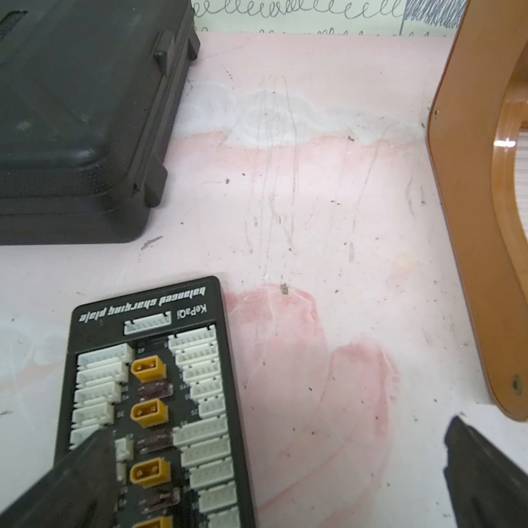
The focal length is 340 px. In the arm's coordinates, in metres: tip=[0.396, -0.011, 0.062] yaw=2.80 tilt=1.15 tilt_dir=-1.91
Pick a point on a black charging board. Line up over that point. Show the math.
Black charging board: at (153, 320)
Where the gripper would land: (286, 477)
Offset right in the image ~ -0.057 m
Offset up in the image ~ 0.053 m
Image right, in the arm's axes = (cos(yaw), sin(yaw)) = (cos(2.80), sin(2.80)) = (-0.942, 0.335)
Image up, in the arm's axes = (-sin(yaw), cos(yaw)) = (-0.335, -0.942)
Move = offset right * image right + offset up * image up = -0.057 * (-0.942, 0.335) + 0.053 * (-0.335, -0.942) = (0.036, -0.069) m
Target = tip + move = (0.396, -0.011) + (0.036, -0.069) = (0.432, -0.080) m
Distance to move = sqrt(0.036**2 + (-0.069)**2) = 0.078 m
Lined up before moving (within 0.02 m)? 0.078 >= 0.02, so no
